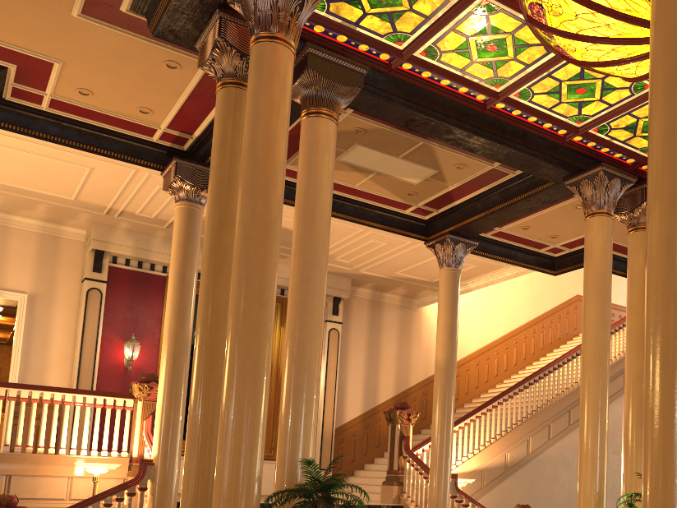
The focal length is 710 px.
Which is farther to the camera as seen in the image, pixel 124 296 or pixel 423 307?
pixel 423 307

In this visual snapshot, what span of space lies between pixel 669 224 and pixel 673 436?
63cm

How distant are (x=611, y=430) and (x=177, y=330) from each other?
32.4 feet

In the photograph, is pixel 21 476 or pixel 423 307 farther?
pixel 423 307

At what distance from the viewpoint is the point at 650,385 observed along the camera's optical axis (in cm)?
203

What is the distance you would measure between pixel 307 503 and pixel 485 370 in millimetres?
13239

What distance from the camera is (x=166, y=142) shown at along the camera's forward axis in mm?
10126

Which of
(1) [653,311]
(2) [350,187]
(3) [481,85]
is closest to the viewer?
(1) [653,311]

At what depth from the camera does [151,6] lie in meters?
7.25

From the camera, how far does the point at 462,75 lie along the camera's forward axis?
793 cm

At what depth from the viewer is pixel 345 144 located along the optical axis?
9.72 meters

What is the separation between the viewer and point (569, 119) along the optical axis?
337 inches

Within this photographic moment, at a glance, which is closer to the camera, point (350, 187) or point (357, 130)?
point (357, 130)

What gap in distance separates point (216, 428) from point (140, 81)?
14.6ft

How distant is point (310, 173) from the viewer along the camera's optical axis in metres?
7.06

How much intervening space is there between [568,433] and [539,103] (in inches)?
317

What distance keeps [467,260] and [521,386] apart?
8.97 feet

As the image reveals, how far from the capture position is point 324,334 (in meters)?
15.8

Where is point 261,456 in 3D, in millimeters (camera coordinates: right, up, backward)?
(-570, -1511, -5298)

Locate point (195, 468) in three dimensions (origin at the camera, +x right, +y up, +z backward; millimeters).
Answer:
(-1169, -1762, -5869)

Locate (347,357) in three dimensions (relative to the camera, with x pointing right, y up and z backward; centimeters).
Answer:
(21, -233, -1621)

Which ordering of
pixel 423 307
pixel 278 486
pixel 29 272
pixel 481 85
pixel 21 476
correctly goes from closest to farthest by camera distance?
pixel 278 486 < pixel 481 85 < pixel 21 476 < pixel 29 272 < pixel 423 307

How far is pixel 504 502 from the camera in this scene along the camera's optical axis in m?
12.8
